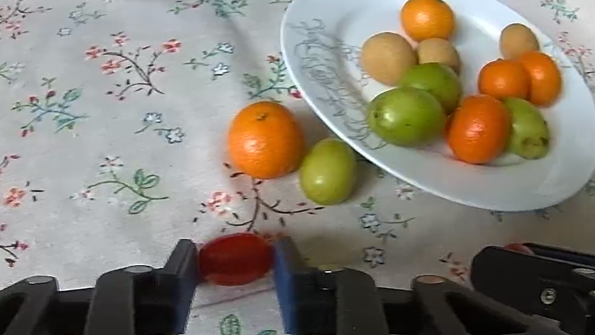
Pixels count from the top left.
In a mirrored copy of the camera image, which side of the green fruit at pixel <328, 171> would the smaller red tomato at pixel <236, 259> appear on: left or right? right
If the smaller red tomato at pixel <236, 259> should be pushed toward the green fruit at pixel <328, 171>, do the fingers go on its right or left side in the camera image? left
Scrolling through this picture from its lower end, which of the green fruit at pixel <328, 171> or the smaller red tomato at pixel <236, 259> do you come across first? the smaller red tomato
